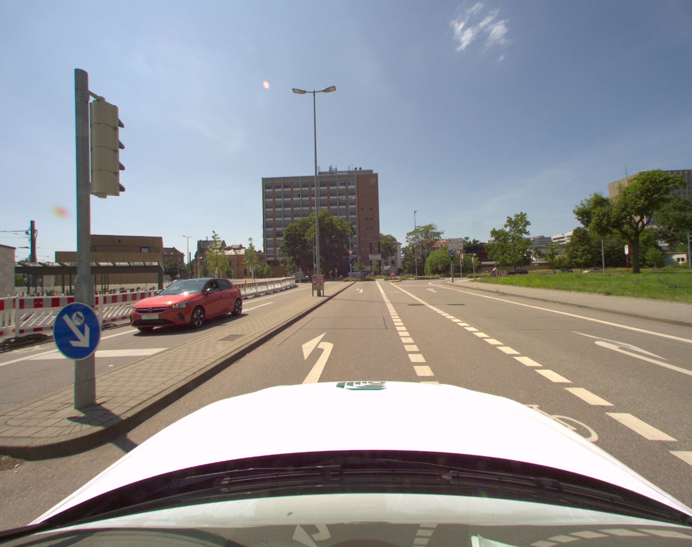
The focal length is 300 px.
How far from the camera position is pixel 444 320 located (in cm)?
920

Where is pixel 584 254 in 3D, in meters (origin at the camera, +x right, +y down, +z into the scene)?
(50.58, -3.99, 61.83)

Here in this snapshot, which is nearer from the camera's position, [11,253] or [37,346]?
[37,346]

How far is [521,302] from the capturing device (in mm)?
14409

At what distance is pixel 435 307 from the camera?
13.0 m

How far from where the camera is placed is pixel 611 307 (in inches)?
429

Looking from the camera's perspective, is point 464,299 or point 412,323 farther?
point 464,299

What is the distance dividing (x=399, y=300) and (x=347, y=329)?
8810 mm

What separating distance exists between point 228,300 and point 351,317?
14.1 ft

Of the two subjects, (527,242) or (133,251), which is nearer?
(133,251)

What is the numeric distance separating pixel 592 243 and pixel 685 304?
77.4 metres

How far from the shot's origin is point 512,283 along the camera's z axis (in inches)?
984

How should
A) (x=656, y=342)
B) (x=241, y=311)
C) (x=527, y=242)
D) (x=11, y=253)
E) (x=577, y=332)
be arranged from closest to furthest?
(x=656, y=342) < (x=577, y=332) < (x=241, y=311) < (x=11, y=253) < (x=527, y=242)

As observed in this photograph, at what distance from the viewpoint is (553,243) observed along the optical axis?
72.2 meters

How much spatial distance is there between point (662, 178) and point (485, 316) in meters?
33.9

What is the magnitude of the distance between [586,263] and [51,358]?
93.4 meters

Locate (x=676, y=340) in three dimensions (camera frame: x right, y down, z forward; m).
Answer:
(7.18, 1.44, 6.32)

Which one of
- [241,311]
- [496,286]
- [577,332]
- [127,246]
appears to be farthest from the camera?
[127,246]

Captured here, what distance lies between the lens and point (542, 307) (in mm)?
12351

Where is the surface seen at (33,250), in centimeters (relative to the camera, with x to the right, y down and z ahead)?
(-2813, -208, 2815)

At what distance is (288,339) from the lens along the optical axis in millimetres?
7059

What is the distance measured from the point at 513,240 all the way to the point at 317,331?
81103 mm

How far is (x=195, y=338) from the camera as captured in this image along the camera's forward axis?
7.29 meters
